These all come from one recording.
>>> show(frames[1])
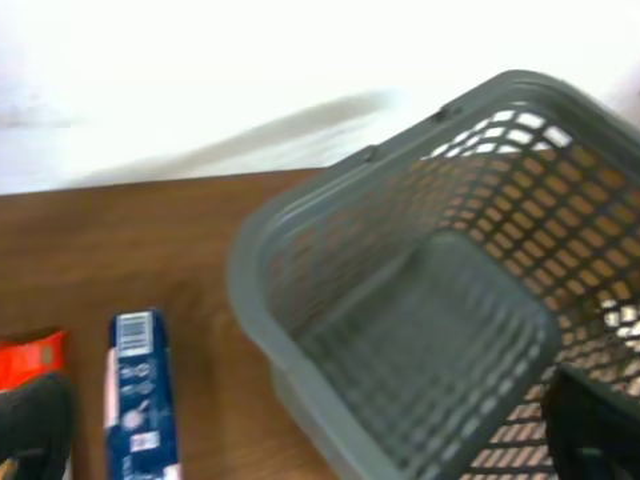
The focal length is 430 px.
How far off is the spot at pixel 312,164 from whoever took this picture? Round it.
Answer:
roughly 28 inches
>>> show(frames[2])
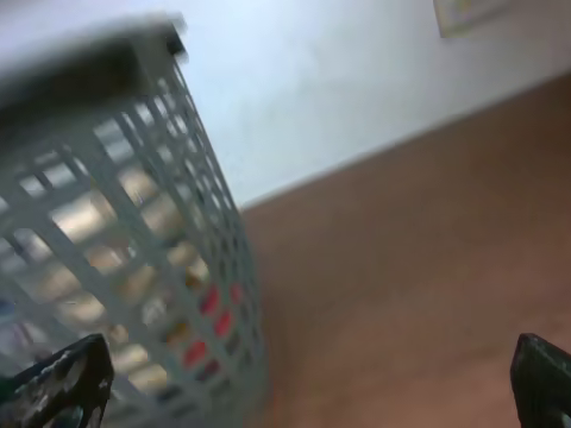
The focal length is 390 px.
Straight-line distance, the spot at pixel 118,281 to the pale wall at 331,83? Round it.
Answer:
roughly 18 inches
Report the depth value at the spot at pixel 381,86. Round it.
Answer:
roughly 23 inches
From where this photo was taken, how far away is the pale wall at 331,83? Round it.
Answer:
roughly 23 inches
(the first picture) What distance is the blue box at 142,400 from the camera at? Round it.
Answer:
roughly 16 inches
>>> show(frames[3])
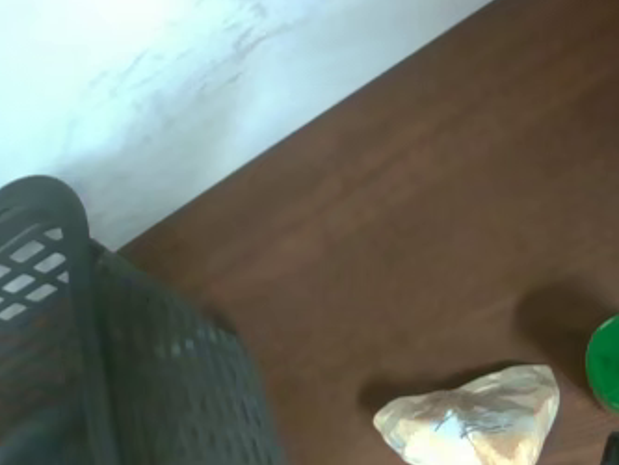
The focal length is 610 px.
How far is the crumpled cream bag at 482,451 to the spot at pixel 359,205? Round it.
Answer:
roughly 11 inches
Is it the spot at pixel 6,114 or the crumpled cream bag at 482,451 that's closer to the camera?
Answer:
the crumpled cream bag at 482,451
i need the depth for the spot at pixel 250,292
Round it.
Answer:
roughly 25 inches
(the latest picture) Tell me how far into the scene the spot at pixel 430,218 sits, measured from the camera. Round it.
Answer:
roughly 22 inches
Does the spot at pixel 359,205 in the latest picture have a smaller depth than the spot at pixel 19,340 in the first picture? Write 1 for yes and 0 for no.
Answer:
0
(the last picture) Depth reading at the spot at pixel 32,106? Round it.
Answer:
roughly 21 inches
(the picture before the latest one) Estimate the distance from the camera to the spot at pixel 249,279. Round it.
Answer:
roughly 15 inches
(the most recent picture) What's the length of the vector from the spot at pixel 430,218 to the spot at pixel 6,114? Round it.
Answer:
roughly 16 inches
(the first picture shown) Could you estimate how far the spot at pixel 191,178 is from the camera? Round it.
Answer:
roughly 26 inches
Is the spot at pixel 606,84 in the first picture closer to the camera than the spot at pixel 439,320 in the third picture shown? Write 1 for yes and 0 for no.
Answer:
0
